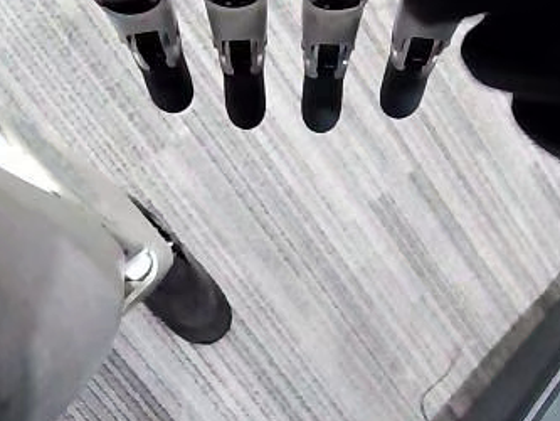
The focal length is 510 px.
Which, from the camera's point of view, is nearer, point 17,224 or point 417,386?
point 17,224

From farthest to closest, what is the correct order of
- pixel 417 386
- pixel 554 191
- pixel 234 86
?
1. pixel 554 191
2. pixel 417 386
3. pixel 234 86

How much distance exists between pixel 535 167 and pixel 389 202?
26.6 cm

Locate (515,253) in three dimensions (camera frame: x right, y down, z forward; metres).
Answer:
(0.329, 0.060, 0.698)

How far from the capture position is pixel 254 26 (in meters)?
0.14

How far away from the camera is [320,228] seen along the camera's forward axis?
0.59 meters

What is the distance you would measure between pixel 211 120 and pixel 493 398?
18.29 inches

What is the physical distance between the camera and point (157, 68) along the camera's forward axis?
151 millimetres

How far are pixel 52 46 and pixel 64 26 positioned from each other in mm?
25

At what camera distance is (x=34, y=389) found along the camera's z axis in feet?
0.39

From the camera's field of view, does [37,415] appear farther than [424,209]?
No

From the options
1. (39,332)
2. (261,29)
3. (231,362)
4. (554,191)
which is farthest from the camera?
(554,191)

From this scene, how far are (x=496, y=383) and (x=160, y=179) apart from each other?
1.566 feet

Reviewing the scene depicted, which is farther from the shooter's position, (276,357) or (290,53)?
(290,53)

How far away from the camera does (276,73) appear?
0.61 m

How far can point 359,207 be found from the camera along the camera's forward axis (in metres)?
0.62

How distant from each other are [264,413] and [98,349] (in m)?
0.39

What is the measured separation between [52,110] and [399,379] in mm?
474

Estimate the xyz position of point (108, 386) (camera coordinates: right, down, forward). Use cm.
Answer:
(-16.0, 16.5, 48.0)

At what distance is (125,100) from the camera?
21.19 inches

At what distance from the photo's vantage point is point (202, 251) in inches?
21.24

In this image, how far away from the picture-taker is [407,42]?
132 millimetres

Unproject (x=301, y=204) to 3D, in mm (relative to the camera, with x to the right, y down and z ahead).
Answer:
(26, -6, 592)
